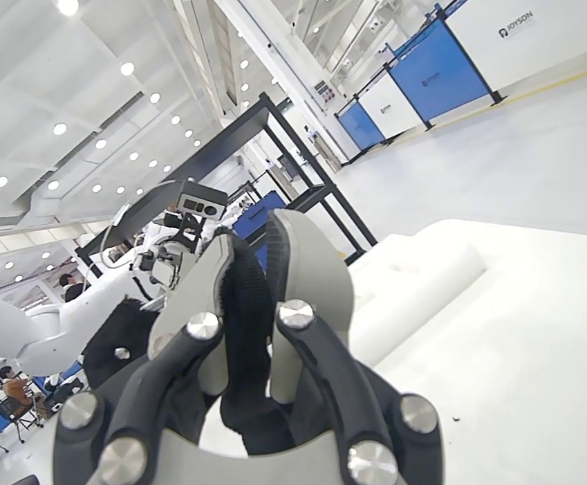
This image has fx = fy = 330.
The depth of the surface at (528, 241) is 448mm.
A straight line from the surface at (228, 291) to the surface at (213, 67) would be 6746mm long.
Seen from the camera, the surface at (493, 279) lies at a depth of 433mm.
The distance between the lens and the surface at (228, 291) is 108mm.
From the look of it, the surface at (213, 67) is 5840mm from the camera.
